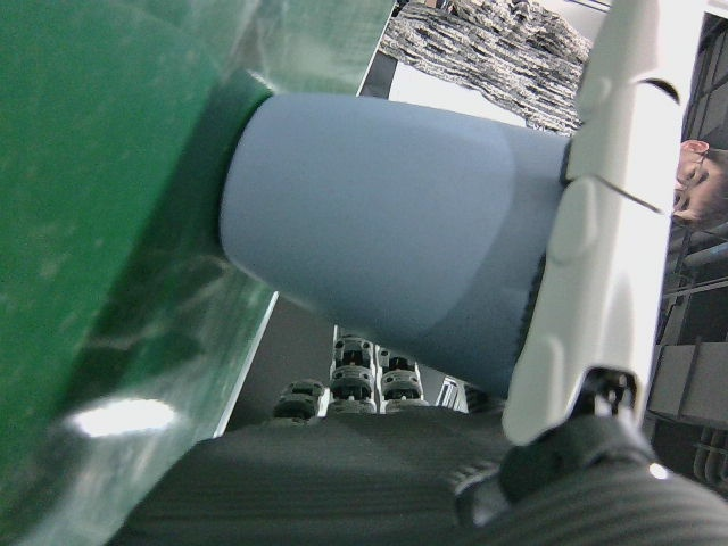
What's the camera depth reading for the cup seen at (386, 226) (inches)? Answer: ~4.9 in
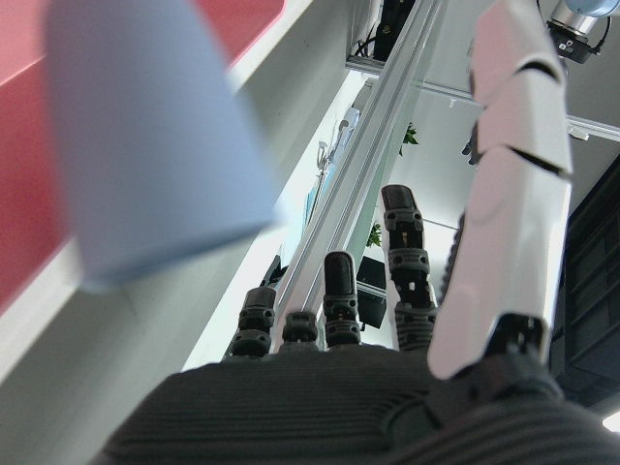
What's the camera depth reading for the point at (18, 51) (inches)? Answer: ~10.1 in
